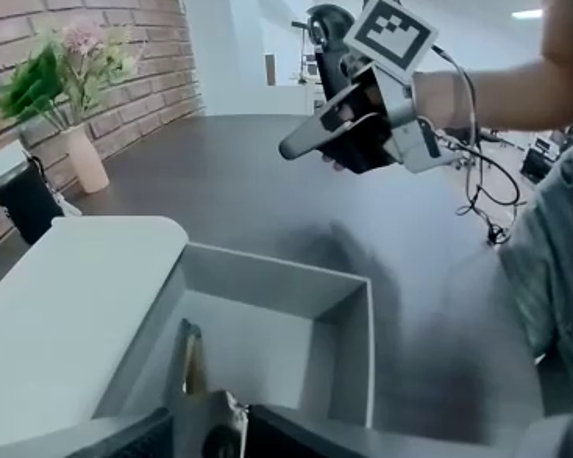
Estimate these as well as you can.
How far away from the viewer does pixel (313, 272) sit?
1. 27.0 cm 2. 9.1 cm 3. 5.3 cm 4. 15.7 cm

4. 15.7 cm

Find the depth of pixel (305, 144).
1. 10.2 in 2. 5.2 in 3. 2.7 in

1. 10.2 in

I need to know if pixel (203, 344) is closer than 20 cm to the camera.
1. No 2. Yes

2. Yes

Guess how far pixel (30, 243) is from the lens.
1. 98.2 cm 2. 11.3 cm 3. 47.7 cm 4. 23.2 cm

4. 23.2 cm

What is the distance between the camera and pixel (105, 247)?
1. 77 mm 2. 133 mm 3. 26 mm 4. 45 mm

2. 133 mm

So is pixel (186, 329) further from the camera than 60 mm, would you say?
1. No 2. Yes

2. Yes

